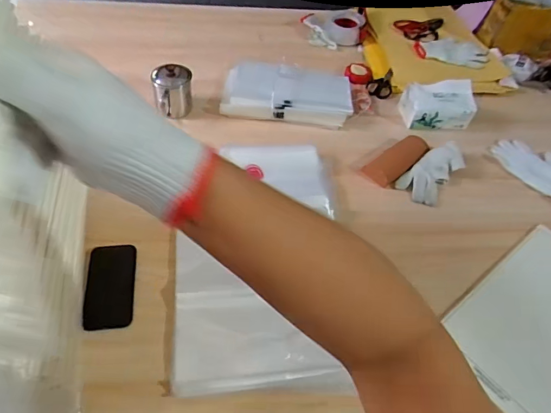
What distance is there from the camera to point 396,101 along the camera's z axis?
1065mm

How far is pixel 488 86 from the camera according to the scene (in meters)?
1.080

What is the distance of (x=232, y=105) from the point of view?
0.926m

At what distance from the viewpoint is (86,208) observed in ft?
2.385

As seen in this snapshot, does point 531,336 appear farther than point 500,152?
No

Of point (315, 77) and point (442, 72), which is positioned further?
point (442, 72)

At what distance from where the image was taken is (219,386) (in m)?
0.598

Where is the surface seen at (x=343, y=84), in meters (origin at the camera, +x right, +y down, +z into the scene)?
(0.158, -0.287, 0.984)

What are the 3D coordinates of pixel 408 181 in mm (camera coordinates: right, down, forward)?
(275, -53, 878)

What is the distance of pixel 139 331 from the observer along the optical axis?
630 millimetres

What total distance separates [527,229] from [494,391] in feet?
1.120

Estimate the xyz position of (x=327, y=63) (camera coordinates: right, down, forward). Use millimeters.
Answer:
(139, -384, 1120)

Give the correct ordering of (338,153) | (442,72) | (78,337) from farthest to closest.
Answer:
(442,72)
(338,153)
(78,337)

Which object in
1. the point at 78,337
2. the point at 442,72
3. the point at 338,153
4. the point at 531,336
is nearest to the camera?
the point at 78,337

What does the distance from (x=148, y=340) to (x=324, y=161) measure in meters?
0.489

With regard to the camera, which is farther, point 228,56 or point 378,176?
point 228,56

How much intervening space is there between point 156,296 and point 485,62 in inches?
40.23

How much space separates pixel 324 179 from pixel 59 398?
57.0cm

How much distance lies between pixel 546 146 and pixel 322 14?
0.684 m

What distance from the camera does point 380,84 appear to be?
1087 millimetres

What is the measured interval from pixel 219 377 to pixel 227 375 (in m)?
0.013

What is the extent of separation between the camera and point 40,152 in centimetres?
23.3

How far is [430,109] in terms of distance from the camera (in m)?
0.954
